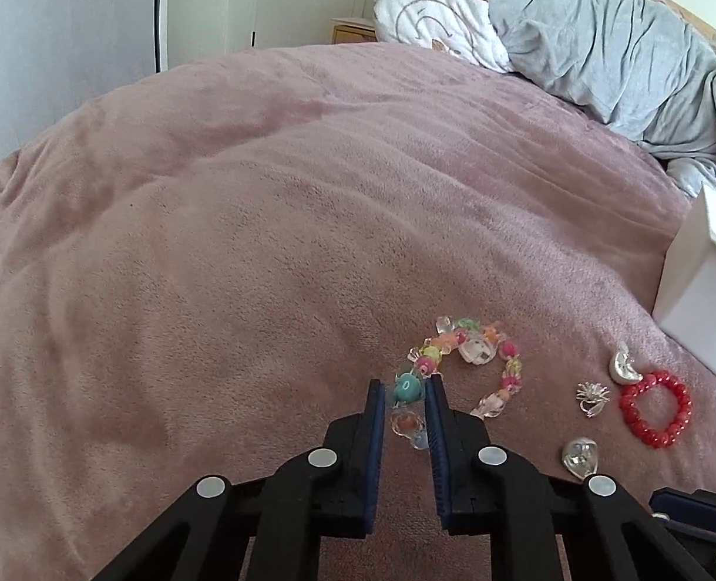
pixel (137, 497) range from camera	10.4cm.
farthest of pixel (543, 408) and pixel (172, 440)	Pixel (543, 408).
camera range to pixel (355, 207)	23.2cm.
